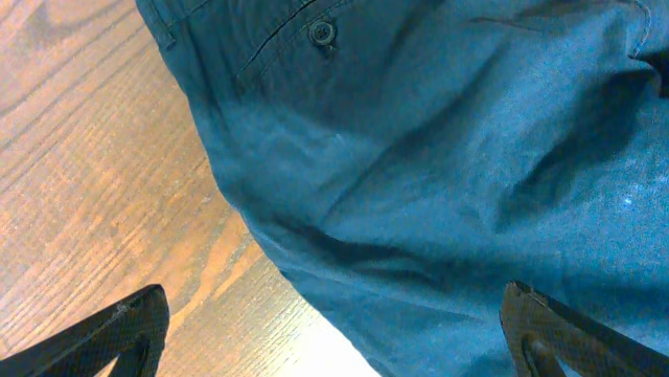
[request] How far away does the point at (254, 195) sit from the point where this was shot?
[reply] Roughly 0.237 m.
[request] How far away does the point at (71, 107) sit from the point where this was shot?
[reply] Roughly 0.287 m.
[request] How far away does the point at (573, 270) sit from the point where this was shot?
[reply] Roughly 0.169 m.
